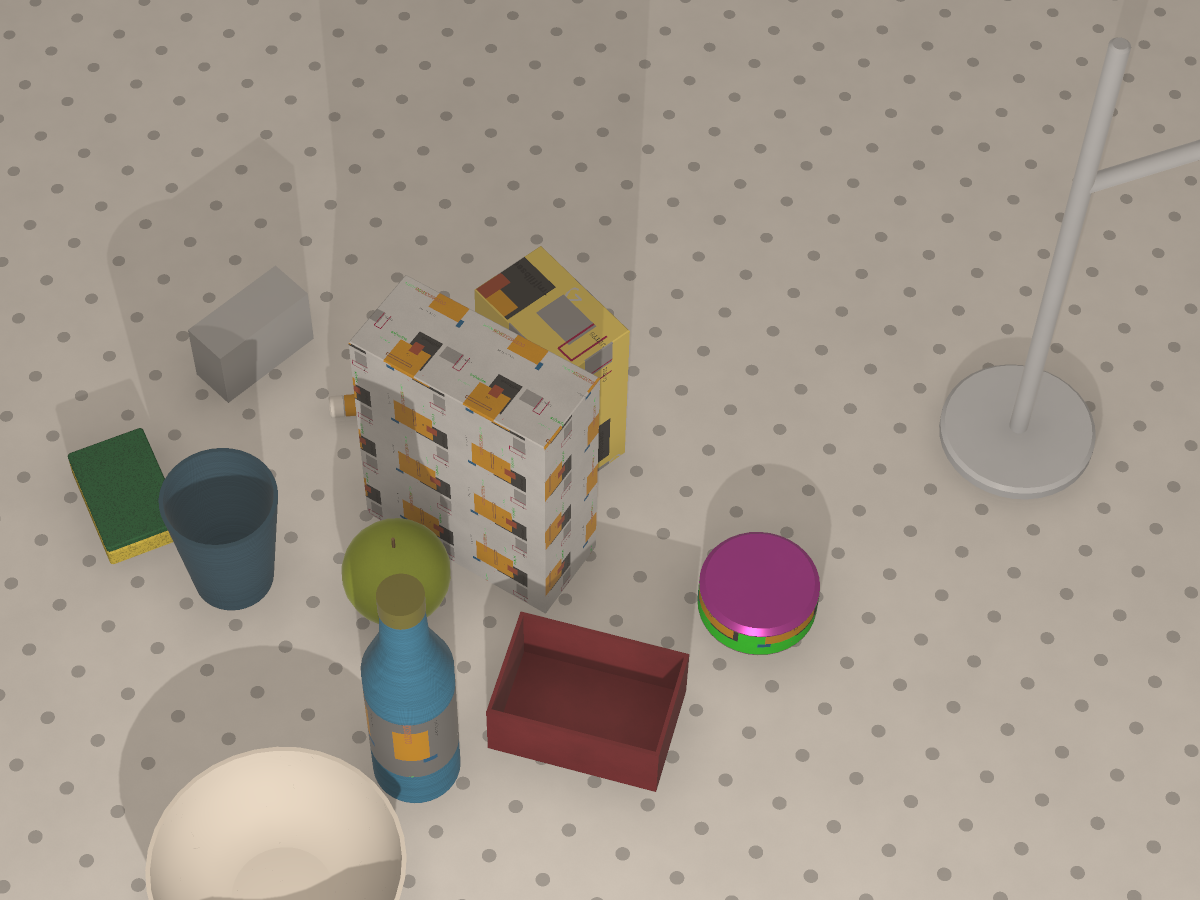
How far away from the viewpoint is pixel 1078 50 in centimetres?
216.9

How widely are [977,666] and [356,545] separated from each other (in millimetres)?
443

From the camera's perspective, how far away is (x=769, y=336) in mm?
2007

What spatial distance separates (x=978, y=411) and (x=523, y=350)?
0.400 m

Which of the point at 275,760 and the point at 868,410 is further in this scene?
the point at 868,410

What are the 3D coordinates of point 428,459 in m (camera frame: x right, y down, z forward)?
(-0.117, 0.006, 1.796)

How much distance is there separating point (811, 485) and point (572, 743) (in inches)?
11.53

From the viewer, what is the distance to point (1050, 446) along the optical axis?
193.9 cm

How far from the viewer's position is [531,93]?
7.005ft

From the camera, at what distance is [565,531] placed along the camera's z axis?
1.818m

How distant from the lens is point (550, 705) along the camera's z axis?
1829 millimetres

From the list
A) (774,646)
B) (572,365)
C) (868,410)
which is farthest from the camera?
(868,410)

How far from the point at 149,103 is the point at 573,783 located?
693 millimetres

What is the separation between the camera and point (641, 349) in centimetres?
199.8

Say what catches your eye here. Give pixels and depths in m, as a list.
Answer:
- sponge (122, 494): 1.893 m
- bottle (410, 697): 1.669 m

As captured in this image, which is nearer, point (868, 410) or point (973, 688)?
point (973, 688)

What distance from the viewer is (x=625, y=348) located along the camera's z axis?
1.831 metres

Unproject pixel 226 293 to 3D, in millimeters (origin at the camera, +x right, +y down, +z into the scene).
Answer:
(-286, -120, 2021)
